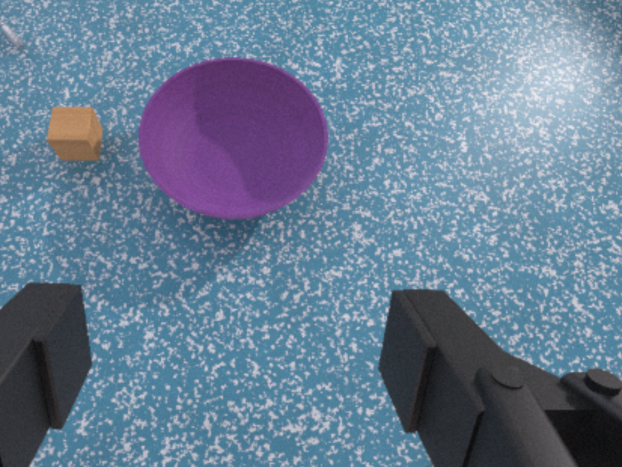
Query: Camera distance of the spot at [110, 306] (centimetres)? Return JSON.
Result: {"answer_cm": 32.1}
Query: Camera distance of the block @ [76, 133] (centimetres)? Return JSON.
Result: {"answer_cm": 33.4}
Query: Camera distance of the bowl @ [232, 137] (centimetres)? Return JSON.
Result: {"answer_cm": 38.9}
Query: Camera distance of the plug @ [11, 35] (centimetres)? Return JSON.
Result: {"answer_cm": 38.7}
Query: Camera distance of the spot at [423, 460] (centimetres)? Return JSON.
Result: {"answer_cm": 32.1}
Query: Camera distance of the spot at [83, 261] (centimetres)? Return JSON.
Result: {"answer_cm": 33.0}
